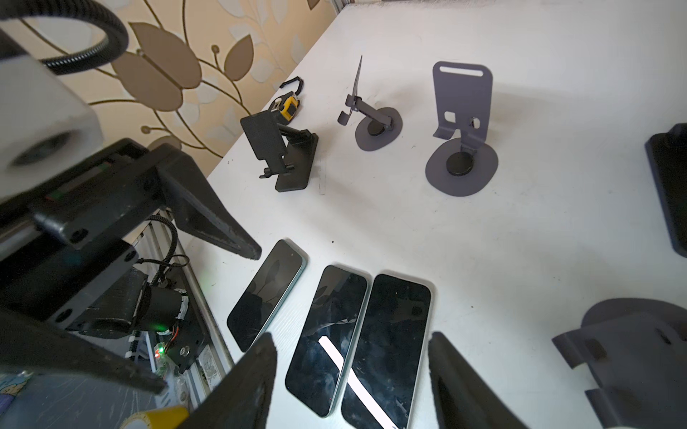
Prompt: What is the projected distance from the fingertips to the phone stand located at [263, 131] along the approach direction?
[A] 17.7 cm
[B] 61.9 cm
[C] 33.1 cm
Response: C

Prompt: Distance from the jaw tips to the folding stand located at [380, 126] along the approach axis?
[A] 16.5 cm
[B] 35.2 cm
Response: B

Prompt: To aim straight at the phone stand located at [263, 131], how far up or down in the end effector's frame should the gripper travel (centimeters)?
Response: Up: 1.8 cm

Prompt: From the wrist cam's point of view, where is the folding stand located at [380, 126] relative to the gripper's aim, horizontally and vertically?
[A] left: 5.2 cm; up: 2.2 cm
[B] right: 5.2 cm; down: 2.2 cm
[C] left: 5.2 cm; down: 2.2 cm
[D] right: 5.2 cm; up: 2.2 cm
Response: D

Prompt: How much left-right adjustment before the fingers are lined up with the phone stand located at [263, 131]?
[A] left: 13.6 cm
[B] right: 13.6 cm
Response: A

